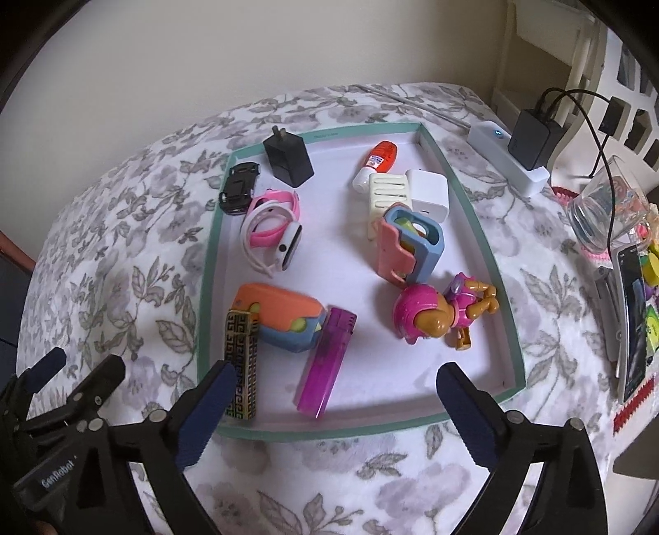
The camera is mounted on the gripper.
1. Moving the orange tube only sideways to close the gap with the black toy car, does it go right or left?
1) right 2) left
2) left
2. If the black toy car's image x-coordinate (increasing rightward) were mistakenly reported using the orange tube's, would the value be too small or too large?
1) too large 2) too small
1) too large
